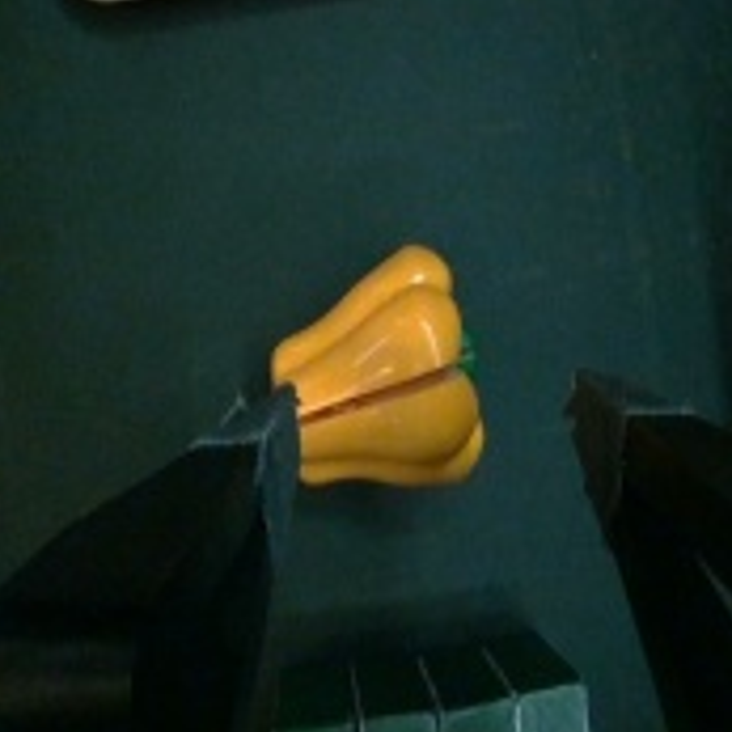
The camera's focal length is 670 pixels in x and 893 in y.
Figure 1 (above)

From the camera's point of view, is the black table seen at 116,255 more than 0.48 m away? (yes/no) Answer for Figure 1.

No.

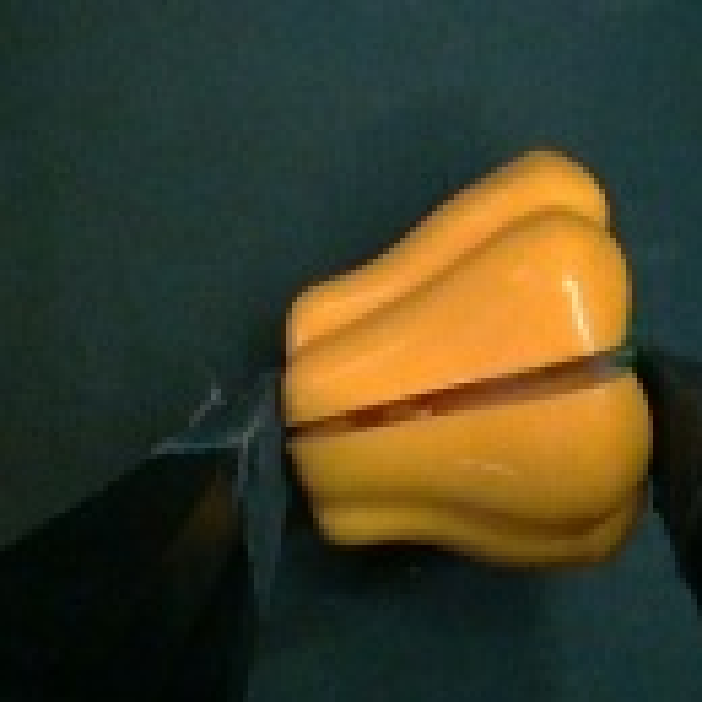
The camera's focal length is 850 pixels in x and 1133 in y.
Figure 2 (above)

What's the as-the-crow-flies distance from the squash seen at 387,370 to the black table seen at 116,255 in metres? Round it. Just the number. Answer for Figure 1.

0.09

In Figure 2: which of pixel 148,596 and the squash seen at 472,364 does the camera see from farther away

squash seen at 472,364

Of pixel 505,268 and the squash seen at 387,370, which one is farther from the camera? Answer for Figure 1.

pixel 505,268

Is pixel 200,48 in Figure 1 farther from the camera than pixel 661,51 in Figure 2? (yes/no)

Yes.

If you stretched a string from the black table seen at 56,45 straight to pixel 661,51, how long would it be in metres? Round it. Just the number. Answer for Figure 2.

0.12

